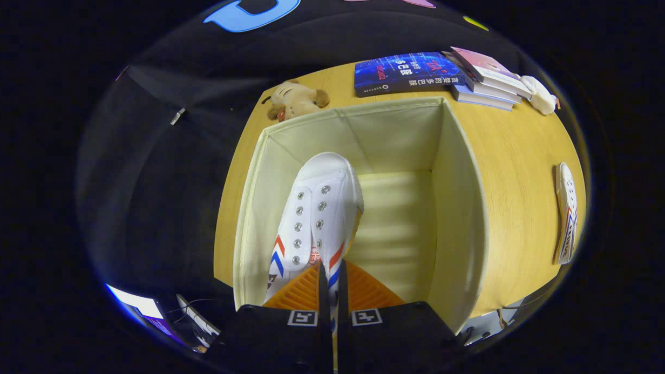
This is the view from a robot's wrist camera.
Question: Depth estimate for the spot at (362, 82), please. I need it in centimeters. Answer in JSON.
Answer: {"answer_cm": 35.3}

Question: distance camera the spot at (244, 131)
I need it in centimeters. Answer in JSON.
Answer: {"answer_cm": 57.9}

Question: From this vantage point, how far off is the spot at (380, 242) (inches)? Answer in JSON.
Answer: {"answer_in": 9.6}

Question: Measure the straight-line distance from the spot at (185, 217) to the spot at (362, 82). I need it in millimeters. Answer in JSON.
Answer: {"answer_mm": 838}

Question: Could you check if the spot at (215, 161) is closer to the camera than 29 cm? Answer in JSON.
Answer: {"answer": false}

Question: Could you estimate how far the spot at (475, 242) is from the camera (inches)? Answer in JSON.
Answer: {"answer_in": 3.5}

